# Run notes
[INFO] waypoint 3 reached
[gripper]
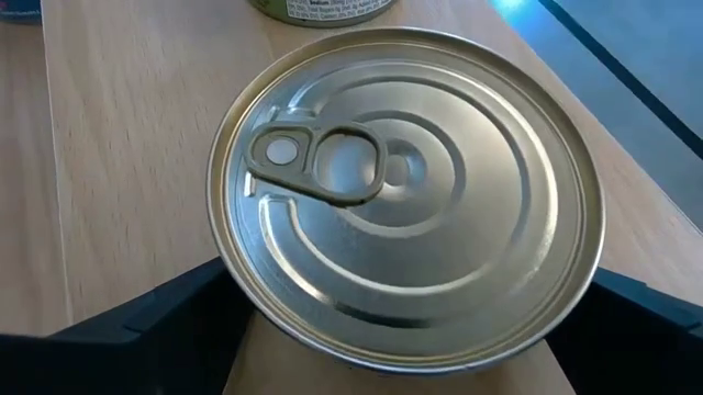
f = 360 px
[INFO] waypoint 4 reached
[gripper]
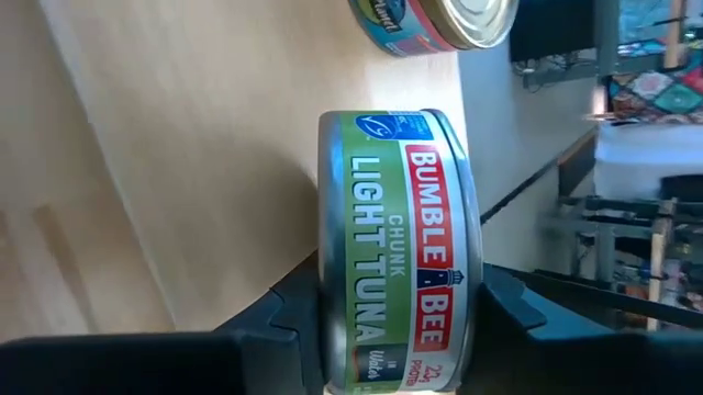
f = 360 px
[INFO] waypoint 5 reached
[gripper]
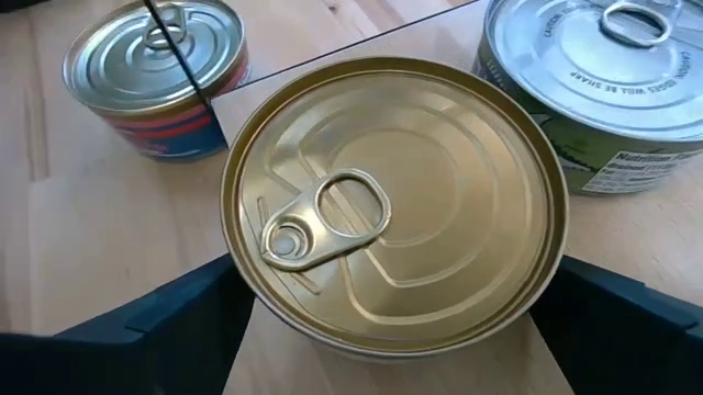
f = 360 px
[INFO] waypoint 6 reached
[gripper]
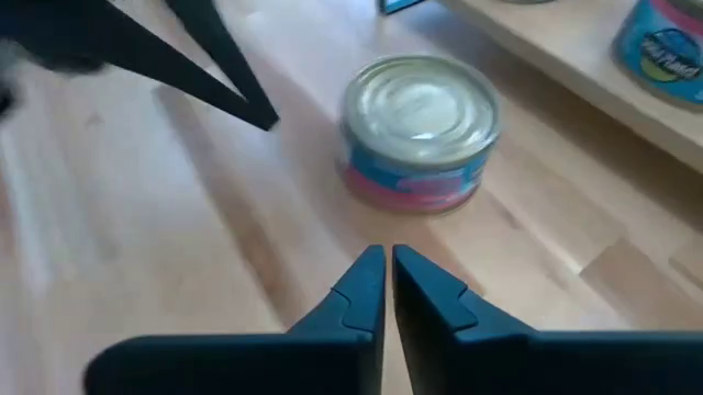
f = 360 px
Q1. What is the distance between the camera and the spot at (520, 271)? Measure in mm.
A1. 176

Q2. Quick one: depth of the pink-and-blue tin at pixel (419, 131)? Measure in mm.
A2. 169

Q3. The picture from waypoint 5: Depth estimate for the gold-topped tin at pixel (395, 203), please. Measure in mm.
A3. 87

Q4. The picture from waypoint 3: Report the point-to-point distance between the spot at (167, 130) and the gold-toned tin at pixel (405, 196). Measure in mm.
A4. 85

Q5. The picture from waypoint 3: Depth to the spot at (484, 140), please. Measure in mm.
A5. 83

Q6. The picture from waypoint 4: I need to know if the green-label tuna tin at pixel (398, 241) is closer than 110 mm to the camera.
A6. Yes.

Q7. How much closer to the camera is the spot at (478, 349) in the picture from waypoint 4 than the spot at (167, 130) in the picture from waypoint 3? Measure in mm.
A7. 41

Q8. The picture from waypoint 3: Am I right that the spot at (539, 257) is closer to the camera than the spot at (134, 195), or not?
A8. Yes.

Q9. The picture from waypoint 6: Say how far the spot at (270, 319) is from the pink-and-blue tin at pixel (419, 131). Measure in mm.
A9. 110

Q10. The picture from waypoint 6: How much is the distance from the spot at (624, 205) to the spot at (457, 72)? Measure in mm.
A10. 120

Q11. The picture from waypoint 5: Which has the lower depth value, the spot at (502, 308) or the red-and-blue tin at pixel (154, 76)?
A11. spot at (502, 308)

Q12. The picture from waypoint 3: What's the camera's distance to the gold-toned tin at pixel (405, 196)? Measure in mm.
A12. 79

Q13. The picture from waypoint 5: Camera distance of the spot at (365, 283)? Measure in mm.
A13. 80

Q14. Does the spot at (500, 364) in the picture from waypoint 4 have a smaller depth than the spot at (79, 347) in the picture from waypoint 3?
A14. No.

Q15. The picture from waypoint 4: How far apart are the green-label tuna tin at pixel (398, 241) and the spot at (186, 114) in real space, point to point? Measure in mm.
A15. 79

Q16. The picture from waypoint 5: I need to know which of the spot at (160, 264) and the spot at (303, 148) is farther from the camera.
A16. spot at (160, 264)

